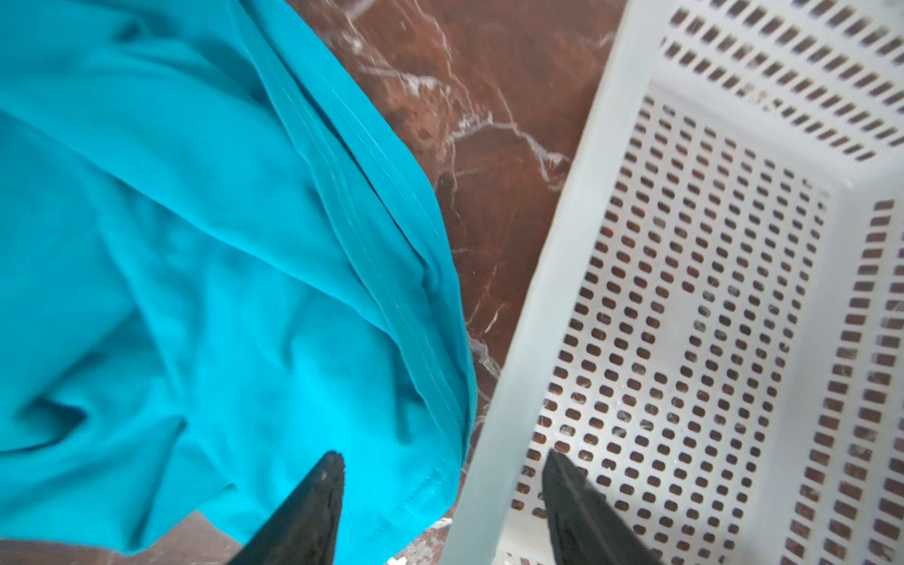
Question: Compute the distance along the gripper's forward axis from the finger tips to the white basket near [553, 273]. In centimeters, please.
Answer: 2 cm.

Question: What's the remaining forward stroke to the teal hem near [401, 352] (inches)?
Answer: 2 in.

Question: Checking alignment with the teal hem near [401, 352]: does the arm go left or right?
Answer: Left, no doubt.

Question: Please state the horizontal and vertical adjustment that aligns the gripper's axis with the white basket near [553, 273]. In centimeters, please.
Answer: Aligning the claw with the white basket near [553, 273] in the end effector's frame takes 3 cm to the right and 5 cm up.

